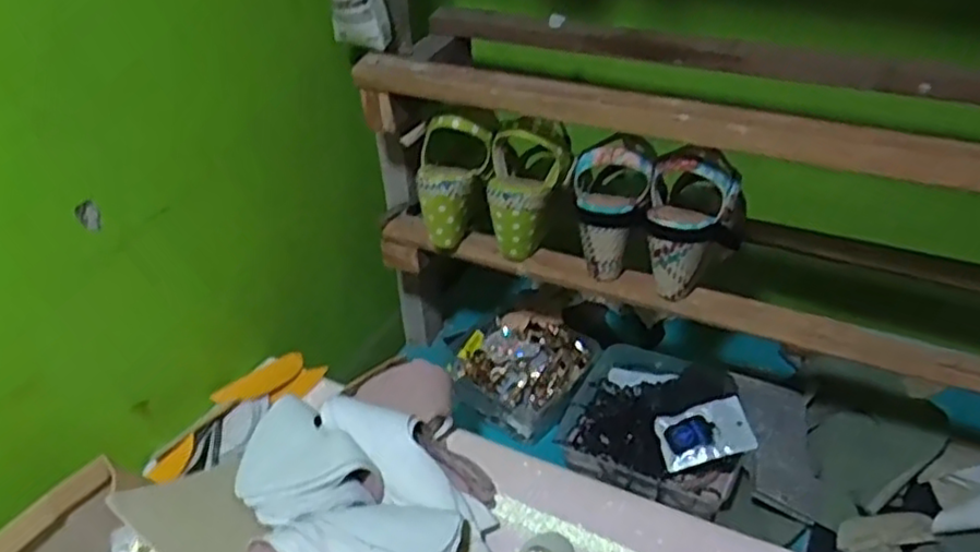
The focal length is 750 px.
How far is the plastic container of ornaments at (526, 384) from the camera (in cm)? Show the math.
Opposite edges: (453, 345), (562, 413)
Real span ≈ 16.7 cm
Apparent span = √((562 - 453)² + (413 - 345)²) = 128 px
Depth = focal length × real span / apparent span = 750 × 16.7 / 128 = 97.9 cm
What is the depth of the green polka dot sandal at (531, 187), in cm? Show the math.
Opposite edges: (535, 117), (518, 261)
Real span ≈ 15.5 cm
Apparent span = √((535 - 518)² + (261 - 117)²) = 145 px
Depth = focal length × real span / apparent span = 750 × 15.5 / 145 = 80.2 cm
